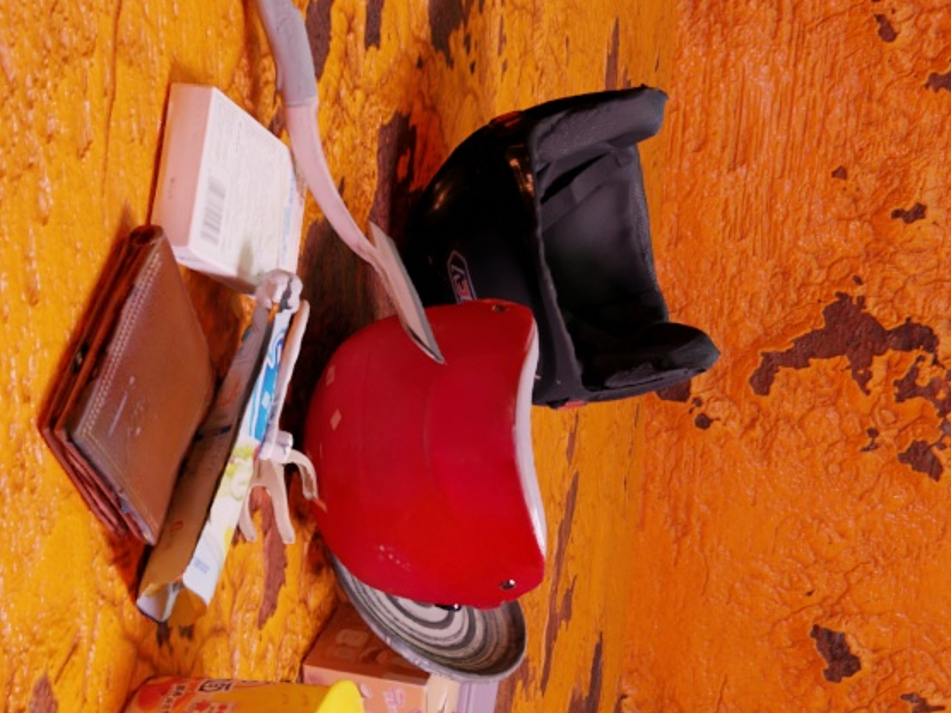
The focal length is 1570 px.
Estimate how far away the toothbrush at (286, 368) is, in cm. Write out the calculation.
Opposite edges: (307, 301), (275, 452)
True span across the view ≈ 9.2 cm
Span in the image = √((307 − 275)² + (452 − 301)²) = 154 px
Distance from the camera = focal length × true span ÷ span in the image = 1570 × 9.2 ÷ 154 = 93.8 cm
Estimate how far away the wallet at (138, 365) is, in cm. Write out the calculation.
Opposite edges: (146, 226), (152, 544)
True span across the view ≈ 15.3 cm
Span in the image = √((152 − 146)² + (544 − 226)²) = 318 px
Distance from the camera = focal length × true span ÷ span in the image = 1570 × 15.3 ÷ 318 = 75.5 cm
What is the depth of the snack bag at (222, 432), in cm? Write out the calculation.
Opposite edges: (297, 276), (162, 623)
True span across the view ≈ 19.8 cm
Span in the image = √((297 − 162)² + (623 − 276)²) = 372 px
Distance from the camera = focal length × true span ÷ span in the image = 1570 × 19.8 ÷ 372 = 83.6 cm
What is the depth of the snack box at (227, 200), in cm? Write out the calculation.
Opposite edges: (221, 91), (221, 281)
True span across the view ≈ 10.3 cm
Span in the image = 281 − 91 = 190 px
Distance from the camera = focal length × true span ÷ span in the image = 1570 × 10.3 ÷ 190 = 85.1 cm
